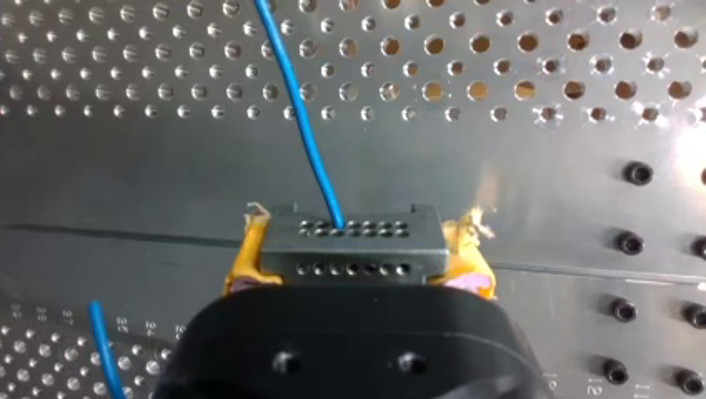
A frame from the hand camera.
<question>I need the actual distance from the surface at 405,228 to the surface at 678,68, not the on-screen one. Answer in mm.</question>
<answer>about 158 mm</answer>
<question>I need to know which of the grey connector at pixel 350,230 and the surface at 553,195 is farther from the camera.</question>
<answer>the surface at 553,195</answer>
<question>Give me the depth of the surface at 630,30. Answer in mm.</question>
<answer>about 206 mm</answer>
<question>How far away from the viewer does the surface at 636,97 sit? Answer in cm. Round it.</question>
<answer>about 21 cm</answer>
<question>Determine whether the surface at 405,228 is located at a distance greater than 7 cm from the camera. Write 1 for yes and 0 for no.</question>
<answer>1</answer>
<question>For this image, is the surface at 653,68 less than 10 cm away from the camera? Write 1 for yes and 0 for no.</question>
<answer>0</answer>
